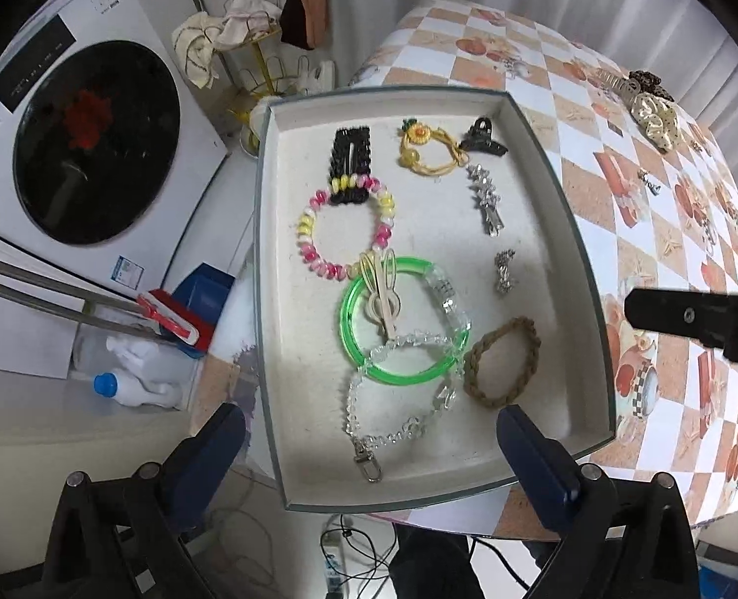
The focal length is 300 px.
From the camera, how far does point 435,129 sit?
0.756ft

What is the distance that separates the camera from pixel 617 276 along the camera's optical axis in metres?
0.197

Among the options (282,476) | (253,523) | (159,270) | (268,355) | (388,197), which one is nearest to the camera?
(282,476)

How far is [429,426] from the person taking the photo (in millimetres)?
173

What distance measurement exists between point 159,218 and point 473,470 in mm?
920

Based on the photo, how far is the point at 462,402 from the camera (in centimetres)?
17.6

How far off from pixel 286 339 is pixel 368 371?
0.188ft

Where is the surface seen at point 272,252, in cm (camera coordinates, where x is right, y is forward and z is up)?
(-6.5, 19.6, 3.2)

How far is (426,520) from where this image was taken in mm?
158

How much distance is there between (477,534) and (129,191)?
0.892 m

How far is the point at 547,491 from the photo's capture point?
0.205ft

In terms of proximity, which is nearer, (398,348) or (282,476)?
(282,476)

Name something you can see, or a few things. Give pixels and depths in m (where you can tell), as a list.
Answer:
- green bangle (401, 322)
- grey tray (577, 258): 0.173 m
- clear bead bracelet (412, 428)

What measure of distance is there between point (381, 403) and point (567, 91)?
16.94 inches

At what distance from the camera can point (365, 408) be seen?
0.580 feet

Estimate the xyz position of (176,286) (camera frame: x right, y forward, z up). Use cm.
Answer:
(-60.2, 81.8, 4.9)

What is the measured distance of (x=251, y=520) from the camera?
2.085 feet

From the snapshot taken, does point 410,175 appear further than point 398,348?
Yes
